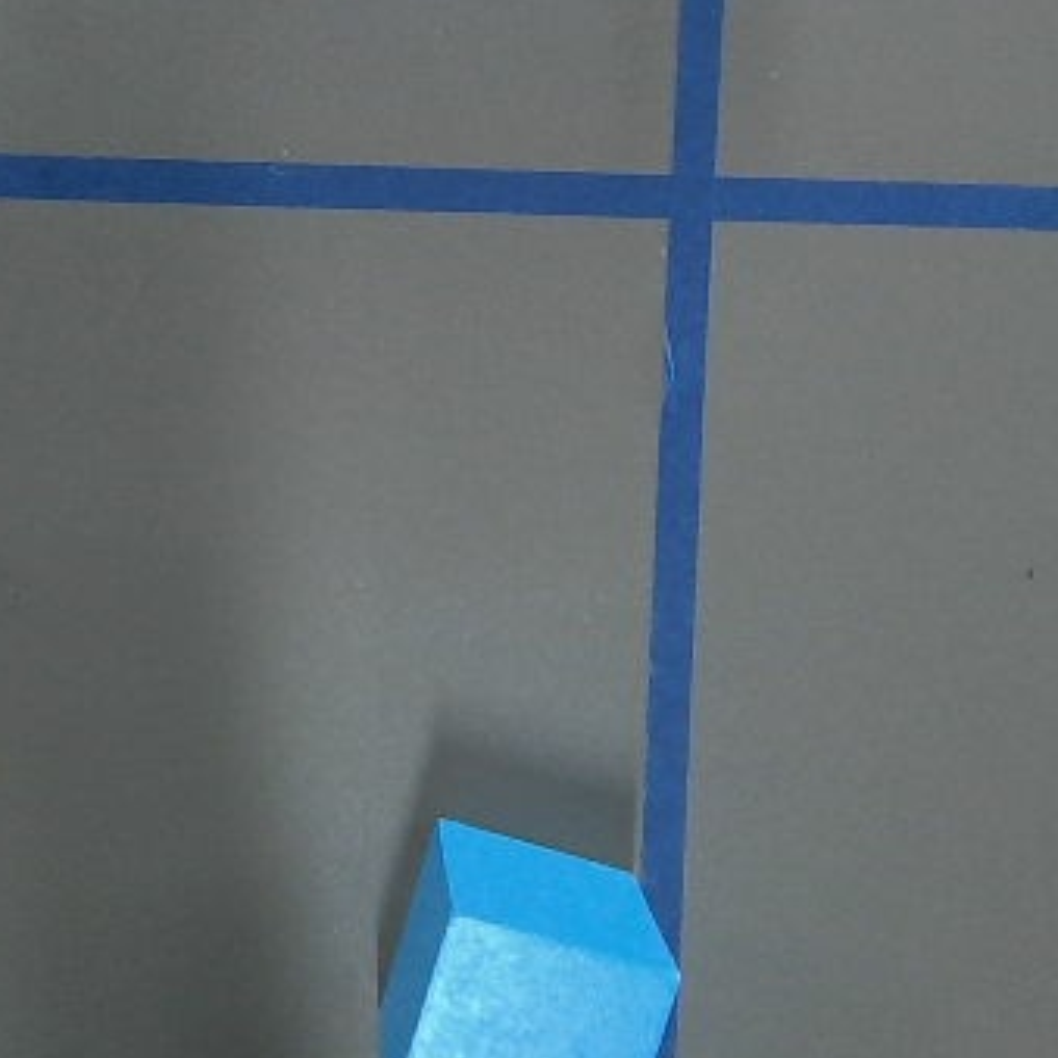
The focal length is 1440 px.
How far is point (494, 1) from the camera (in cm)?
33.0
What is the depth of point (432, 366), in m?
0.33
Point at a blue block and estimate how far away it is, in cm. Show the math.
Position in the image: (535, 975)
Opposite edges: (402, 946), (666, 1023)
Size in the image = √((666 - 402)² + (1023 - 946)²) = 275 px
Physical size ≈ 5.8 cm
Distance from the camera = focal length · physical size / size in the image = 1440 · 5.8 / 275 = 30.4 cm
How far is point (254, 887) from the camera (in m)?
0.34
